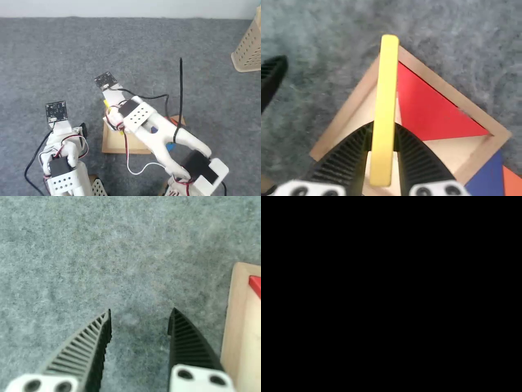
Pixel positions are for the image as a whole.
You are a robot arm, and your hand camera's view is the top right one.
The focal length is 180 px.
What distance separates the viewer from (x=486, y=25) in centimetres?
13.9

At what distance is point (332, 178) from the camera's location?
0.079 m

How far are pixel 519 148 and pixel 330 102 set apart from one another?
6.47 inches

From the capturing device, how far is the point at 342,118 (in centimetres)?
15.4

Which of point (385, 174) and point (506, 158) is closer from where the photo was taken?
point (385, 174)

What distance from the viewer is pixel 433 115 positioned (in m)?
0.147

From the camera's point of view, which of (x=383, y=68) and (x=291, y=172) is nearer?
(x=383, y=68)

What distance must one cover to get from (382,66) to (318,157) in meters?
0.110

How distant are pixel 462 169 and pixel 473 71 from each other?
0.081 metres

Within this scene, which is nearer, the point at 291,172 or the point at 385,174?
the point at 385,174

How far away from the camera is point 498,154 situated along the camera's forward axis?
152 millimetres

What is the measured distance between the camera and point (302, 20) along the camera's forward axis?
0.472 ft

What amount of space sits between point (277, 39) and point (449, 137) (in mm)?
158

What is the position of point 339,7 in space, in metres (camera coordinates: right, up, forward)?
(-0.037, 0.066, 0.139)

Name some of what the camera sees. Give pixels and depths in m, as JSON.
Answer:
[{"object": "wooden tray", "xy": [348, 108], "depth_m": 0.152}, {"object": "red triangle", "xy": [432, 110], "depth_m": 0.146}]

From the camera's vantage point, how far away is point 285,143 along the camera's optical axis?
167 millimetres

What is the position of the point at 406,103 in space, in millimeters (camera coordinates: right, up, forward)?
(14, -6, 148)

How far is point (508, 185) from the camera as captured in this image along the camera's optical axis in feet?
0.514
